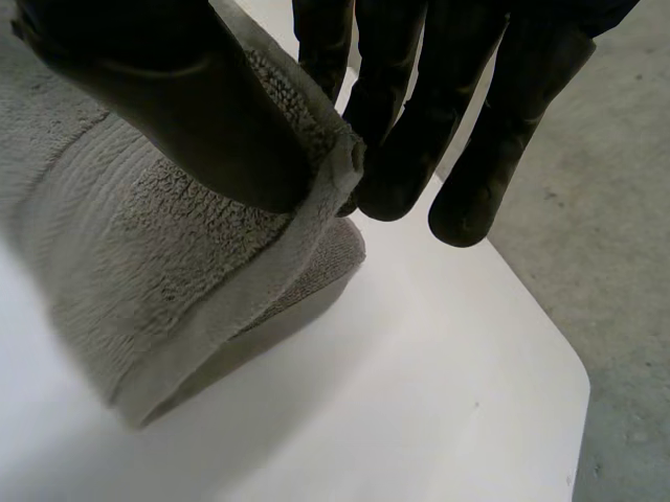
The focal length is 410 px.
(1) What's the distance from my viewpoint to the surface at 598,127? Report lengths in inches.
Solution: 20.2
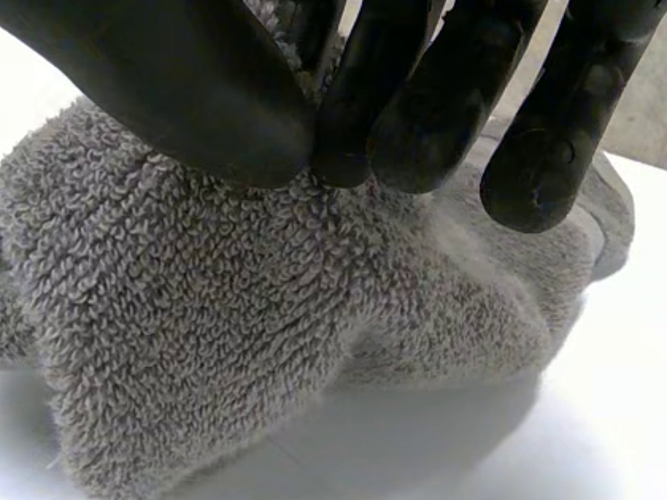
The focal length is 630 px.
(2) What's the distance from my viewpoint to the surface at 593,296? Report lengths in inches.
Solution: 16.4
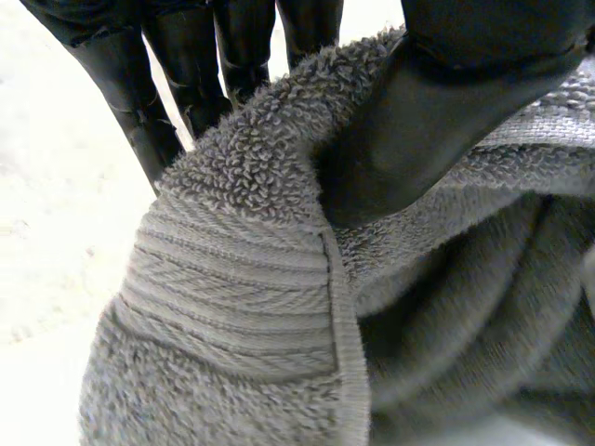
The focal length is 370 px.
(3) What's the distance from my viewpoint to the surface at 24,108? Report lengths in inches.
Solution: 20.7
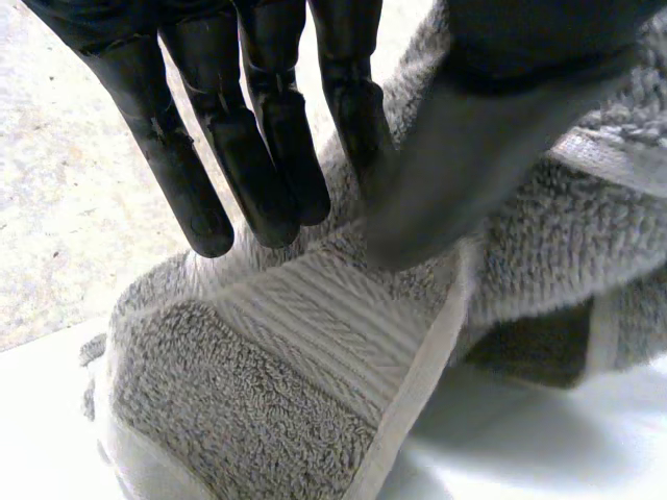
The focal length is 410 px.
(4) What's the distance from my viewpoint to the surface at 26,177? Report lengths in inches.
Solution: 20.4
